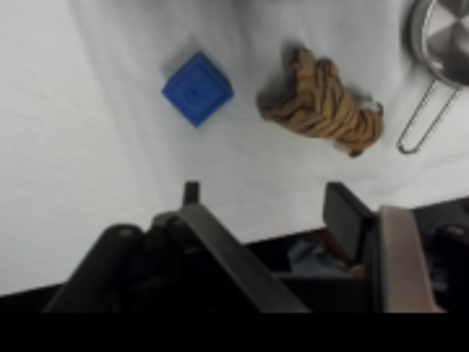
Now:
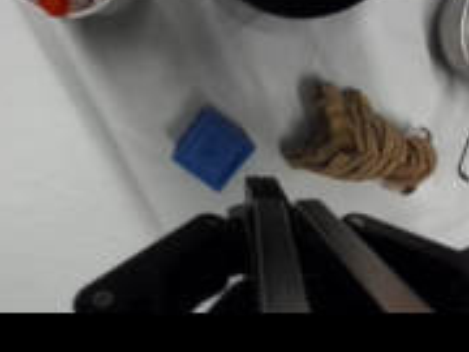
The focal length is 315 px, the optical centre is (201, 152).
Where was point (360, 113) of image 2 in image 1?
[325, 80]
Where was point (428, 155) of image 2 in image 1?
[375, 125]
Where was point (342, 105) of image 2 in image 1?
[312, 71]
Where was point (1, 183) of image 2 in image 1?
[10, 91]
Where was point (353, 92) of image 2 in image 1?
[327, 62]
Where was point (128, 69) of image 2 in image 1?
[136, 6]
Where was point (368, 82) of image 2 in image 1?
[343, 56]
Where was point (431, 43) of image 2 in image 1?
[403, 32]
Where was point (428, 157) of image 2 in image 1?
[375, 127]
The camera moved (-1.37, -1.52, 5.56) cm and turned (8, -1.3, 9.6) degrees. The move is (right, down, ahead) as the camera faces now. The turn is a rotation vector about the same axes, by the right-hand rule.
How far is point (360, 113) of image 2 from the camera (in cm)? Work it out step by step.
In image 1: (325, 80)
Lens distortion: small
Without the rotation = (325, 80) rotated by (-8, 1.3, -9.6) degrees = (320, 105)
Shift in x = 320 − 360 = -40 px
Pixels from centre = 320 − 201 = 119 px
Depth = (focal length × move right − pixels from centre × move ahead) ÷ shift = (315 × (-1.37) − 119 × 5.56) ÷ (-40) = (-431.55 − 661.64) ÷ (-40) = -1093.19 ÷ (-40) = 27.3 cm
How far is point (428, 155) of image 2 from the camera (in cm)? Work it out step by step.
In image 1: (375, 125)
Lens distortion: small
Without the rotation = (375, 125) rotated by (-8, 1.3, -9.6) degrees = (380, 139)
Shift in x = 380 − 428 = -48 px
Pixels from centre = 380 − 201 = 179 px
Depth = (focal length × move right − pixels from centre × move ahead) ÷ shift = (315 × (-1.37) − 179 × 5.56) ÷ (-48) = (-431.55 − 995.24) ÷ (-48) = -1426.79 ÷ (-48) = 29.7 cm
